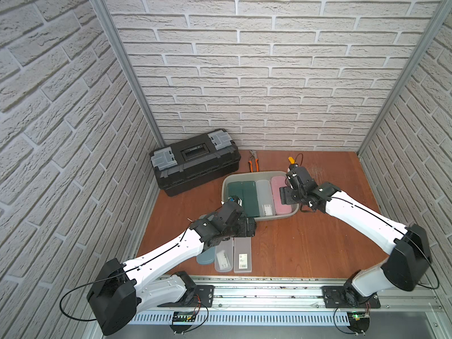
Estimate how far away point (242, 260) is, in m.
0.82
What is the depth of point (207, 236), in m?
0.56
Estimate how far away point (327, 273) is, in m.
0.82
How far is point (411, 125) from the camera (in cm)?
87.0
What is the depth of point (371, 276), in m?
0.56
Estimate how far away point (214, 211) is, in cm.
63.7
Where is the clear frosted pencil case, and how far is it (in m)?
(265, 203), 0.995 m
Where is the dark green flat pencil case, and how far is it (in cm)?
(250, 204), 97.9 cm
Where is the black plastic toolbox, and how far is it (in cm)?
(181, 168), 93.0 cm
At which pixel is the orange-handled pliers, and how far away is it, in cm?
(253, 157), 119.9 cm
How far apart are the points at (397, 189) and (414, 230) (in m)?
0.60
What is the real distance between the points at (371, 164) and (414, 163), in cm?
32.1
